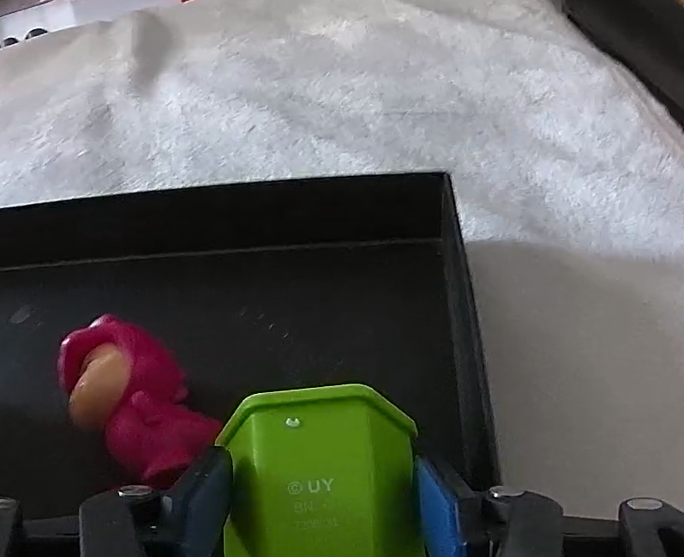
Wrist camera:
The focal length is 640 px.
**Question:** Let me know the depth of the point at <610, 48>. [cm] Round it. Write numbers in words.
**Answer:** forty-nine centimetres

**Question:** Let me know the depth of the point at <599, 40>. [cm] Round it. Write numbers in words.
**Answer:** fifty-one centimetres

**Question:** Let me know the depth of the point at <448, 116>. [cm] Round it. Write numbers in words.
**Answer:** thirty-five centimetres

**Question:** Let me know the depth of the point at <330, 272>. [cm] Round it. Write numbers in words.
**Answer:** twenty-five centimetres

